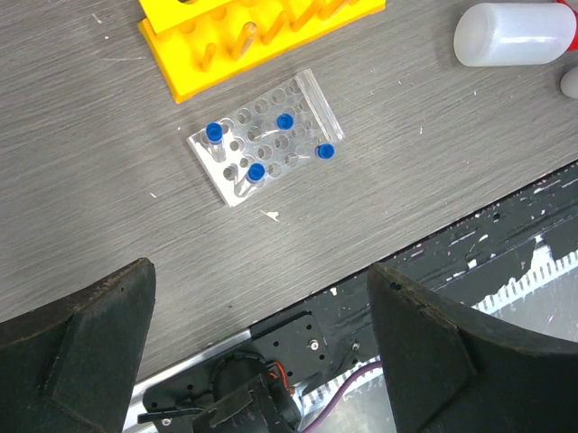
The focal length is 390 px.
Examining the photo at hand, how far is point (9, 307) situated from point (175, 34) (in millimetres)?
298

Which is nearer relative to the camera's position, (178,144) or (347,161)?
(178,144)

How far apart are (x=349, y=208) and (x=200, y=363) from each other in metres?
0.23

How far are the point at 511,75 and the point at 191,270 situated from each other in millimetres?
422

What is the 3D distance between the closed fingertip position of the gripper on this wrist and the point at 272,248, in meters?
0.27

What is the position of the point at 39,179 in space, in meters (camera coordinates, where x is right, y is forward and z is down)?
(-0.230, 0.344, -0.034)

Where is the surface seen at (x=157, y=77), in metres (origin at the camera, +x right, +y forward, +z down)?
(-0.124, 0.360, -0.131)

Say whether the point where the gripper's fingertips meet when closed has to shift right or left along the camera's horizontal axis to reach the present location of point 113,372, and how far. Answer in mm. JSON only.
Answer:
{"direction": "left", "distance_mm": 37}

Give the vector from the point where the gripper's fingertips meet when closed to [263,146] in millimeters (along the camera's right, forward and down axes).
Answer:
(-14, 231, -87)

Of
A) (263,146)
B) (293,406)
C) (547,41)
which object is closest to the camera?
(293,406)

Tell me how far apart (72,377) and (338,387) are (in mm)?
415

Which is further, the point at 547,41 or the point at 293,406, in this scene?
the point at 547,41

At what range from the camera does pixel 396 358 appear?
0.377 ft

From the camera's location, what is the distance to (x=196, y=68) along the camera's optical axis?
35.5 cm

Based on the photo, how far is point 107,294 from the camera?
0.337 feet

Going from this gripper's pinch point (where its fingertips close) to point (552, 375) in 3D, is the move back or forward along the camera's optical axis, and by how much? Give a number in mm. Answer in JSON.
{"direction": "back", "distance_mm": 95}

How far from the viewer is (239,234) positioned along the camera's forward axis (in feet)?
1.32

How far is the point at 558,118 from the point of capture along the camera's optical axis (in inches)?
19.23

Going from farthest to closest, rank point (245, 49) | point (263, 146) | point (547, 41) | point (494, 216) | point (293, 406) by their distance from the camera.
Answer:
point (494, 216)
point (547, 41)
point (263, 146)
point (245, 49)
point (293, 406)

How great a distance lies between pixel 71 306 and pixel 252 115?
311 mm

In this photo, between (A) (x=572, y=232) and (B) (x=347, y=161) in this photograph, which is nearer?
(B) (x=347, y=161)

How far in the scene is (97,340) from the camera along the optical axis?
0.313 feet

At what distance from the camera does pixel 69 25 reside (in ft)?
1.10

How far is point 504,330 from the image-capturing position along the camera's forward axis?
82 millimetres

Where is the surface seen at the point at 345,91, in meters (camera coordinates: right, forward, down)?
(0.058, 0.412, -0.130)

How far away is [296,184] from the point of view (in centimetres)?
41.2

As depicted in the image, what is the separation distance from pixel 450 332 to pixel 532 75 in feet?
1.63
